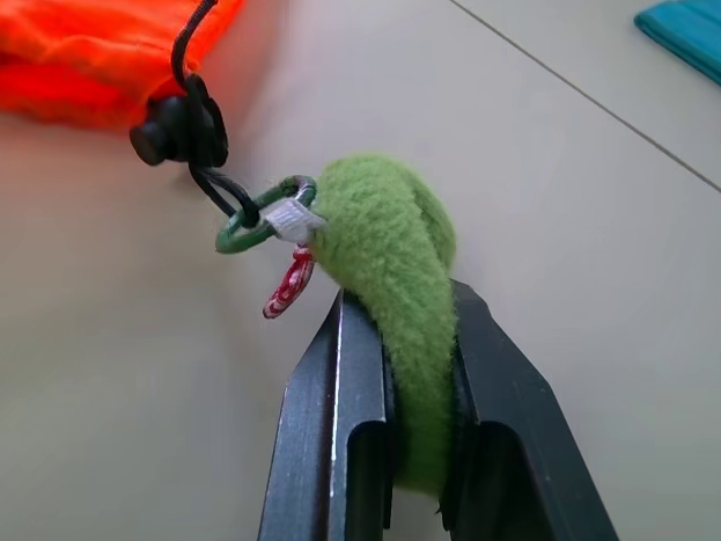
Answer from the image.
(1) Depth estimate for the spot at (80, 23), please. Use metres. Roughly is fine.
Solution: About 0.14 m
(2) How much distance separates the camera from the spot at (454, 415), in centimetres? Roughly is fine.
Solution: About 6 cm
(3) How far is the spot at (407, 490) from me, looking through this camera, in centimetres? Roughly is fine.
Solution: About 7 cm
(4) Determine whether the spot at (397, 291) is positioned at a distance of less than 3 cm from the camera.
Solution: No
